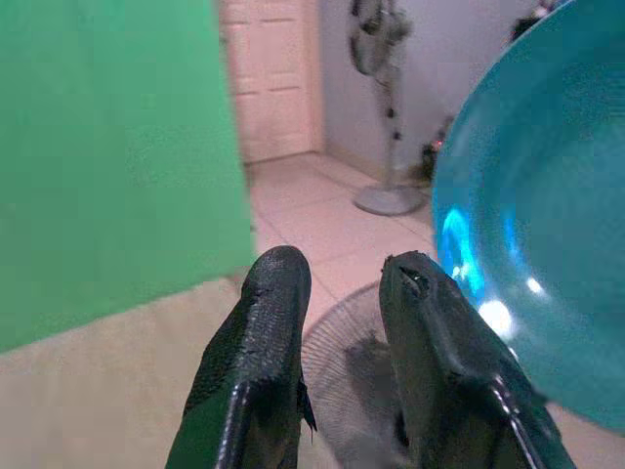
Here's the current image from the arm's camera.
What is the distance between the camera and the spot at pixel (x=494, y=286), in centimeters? 20.7 cm
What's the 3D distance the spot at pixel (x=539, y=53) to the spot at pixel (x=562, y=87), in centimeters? 2.0 cm
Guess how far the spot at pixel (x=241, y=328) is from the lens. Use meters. 0.066 m
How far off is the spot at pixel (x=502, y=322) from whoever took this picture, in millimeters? 193 mm
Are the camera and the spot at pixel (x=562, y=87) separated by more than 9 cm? yes
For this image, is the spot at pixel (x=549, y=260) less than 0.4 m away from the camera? yes
